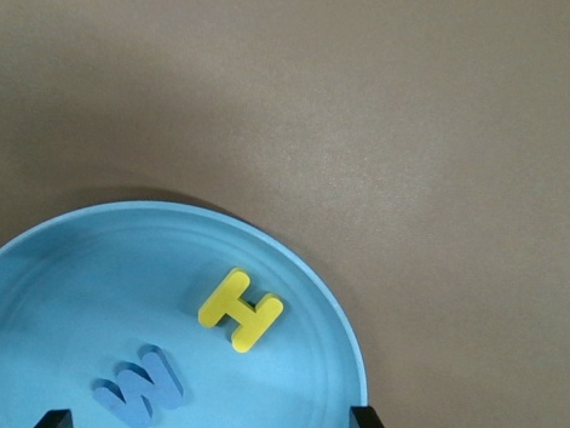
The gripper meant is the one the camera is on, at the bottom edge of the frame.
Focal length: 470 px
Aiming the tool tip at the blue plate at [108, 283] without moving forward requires 5 centimetres left and 3 centimetres up.
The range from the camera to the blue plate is 22 centimetres.
